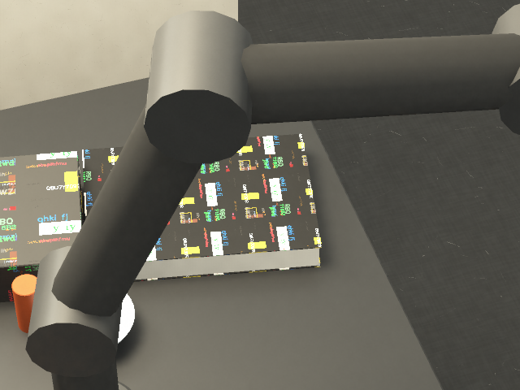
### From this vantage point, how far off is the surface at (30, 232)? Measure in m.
1.54 m

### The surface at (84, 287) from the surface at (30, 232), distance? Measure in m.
0.30 m

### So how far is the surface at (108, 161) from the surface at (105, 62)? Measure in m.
0.35 m

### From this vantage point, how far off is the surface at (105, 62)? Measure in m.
1.95 m

